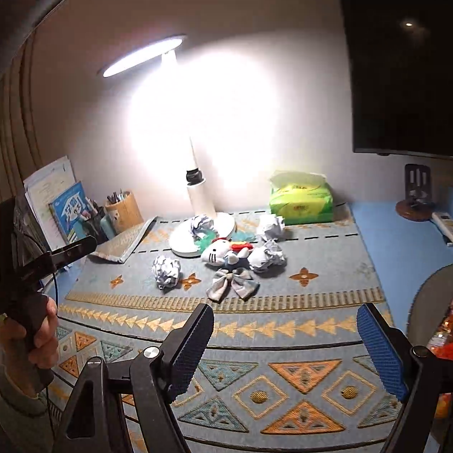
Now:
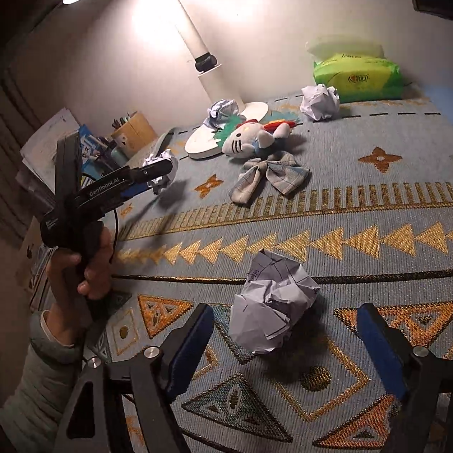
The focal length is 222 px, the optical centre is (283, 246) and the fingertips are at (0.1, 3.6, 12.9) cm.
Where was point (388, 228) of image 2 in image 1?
[301, 322]
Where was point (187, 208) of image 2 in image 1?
[175, 295]
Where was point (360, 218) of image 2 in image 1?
[285, 316]
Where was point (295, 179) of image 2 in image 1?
[249, 289]
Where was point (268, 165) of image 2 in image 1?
[233, 277]
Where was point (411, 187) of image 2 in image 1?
[319, 296]
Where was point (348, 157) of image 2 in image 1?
[284, 273]
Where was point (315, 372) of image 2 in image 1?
[259, 394]
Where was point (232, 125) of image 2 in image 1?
[209, 239]
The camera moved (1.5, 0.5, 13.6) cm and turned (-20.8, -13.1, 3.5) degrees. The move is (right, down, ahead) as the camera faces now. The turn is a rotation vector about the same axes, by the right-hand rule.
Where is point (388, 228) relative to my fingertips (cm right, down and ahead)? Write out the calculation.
Same point in image 1: (301, 322)
Lens distortion: too large to triangulate
Depth ≈ 15.1 cm
Right of the camera ≈ 7.7 cm
Down from the camera ≈ -1.3 cm
Offset = (right, down, depth) − fingertips = (7.7, -1.3, 15.1) − (0.1, 3.6, 12.9) = (7.6, -4.9, 2.2) cm
Would the fingertips close on that exact spot? no
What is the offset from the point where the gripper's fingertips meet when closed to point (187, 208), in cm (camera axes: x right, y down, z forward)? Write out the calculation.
Same point in image 1: (175, 295)
Lens distortion: too large to triangulate
Depth ≈ 24.7 cm
Right of the camera ≈ -11.6 cm
Down from the camera ≈ -4.6 cm
Offset = (right, down, depth) − fingertips = (-11.6, -4.6, 24.7) − (0.1, 3.6, 12.9) = (-11.7, -8.2, 11.8) cm
Would the fingertips close on that exact spot? no
